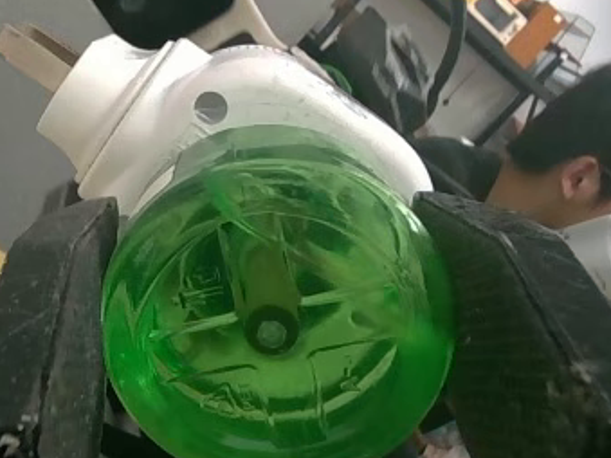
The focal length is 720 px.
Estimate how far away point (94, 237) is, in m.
0.090
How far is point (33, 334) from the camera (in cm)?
6.6
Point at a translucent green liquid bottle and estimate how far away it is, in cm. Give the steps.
Position in the image: (276, 294)
Edge pixels: (140, 211), (417, 425)
Span in pixels = √((417 − 140)² + (425 − 211)²) = 350 px
True span ≈ 4.4 cm
Distance = focal length × true span ÷ span in pixels = 720 × 4.4 ÷ 350 = 9.1 cm
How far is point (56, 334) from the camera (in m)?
0.067
